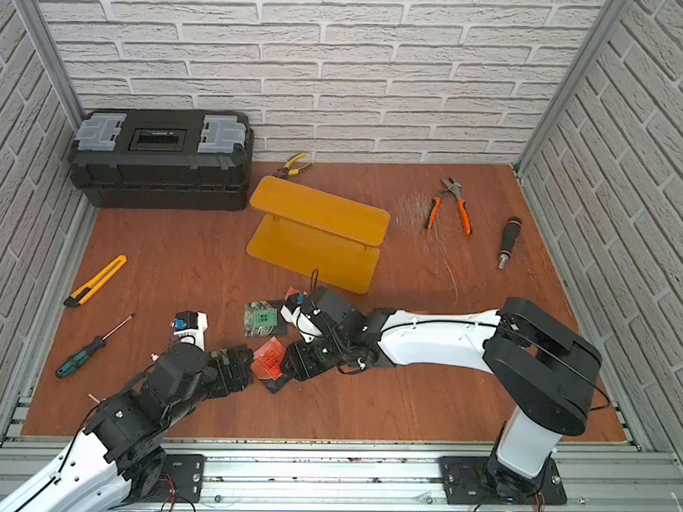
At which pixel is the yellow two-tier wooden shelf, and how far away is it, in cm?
(306, 230), 94.2 cm
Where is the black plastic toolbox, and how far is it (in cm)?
(137, 157), 100.7 cm
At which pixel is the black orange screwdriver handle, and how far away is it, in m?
(512, 230), 1.078 m
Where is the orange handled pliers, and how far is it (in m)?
(451, 187), 1.167 m
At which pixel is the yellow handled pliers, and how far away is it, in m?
(286, 171), 1.211 m
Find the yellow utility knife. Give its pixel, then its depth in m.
(79, 296), 0.961 m
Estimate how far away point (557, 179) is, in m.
1.127
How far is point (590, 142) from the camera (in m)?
1.001
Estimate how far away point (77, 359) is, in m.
0.862
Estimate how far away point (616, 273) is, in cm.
91.4
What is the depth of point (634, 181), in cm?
87.1
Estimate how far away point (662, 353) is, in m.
0.805
